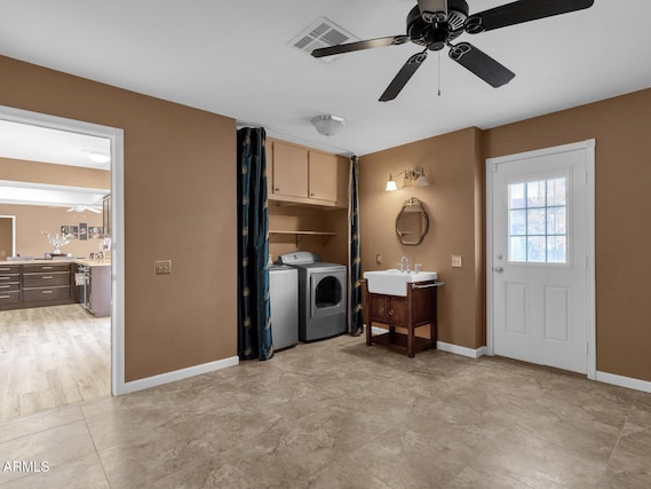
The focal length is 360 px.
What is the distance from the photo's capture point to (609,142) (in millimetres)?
3123

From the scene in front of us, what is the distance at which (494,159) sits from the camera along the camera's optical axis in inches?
153

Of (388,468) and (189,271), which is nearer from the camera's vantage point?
(388,468)

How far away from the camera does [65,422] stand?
2541 mm

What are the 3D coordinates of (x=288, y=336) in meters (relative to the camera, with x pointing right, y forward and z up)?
(-0.43, 4.25, -1.08)

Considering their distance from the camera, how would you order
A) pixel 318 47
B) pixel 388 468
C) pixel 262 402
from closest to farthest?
pixel 388 468
pixel 318 47
pixel 262 402

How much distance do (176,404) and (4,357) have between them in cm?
266

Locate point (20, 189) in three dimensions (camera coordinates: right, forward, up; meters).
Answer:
(-6.44, 7.73, 1.16)

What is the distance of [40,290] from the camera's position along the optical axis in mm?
7195

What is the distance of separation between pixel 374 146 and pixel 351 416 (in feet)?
10.9

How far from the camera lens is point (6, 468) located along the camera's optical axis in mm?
2013

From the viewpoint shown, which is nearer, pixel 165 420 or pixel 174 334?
pixel 165 420

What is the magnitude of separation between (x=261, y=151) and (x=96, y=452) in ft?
9.55

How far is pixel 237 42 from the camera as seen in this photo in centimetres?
233

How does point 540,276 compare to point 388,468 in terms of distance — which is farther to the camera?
point 540,276

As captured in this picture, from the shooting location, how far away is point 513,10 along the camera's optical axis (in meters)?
1.51

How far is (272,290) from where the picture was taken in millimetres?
4115

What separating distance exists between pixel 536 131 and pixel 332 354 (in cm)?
317

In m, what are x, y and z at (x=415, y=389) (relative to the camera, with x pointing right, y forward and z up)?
(0.76, 3.01, -1.22)

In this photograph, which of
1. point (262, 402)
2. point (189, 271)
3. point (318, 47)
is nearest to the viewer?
point (318, 47)

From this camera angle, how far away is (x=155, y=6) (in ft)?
6.50

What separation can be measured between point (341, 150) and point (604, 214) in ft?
9.92

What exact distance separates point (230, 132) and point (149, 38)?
139 centimetres
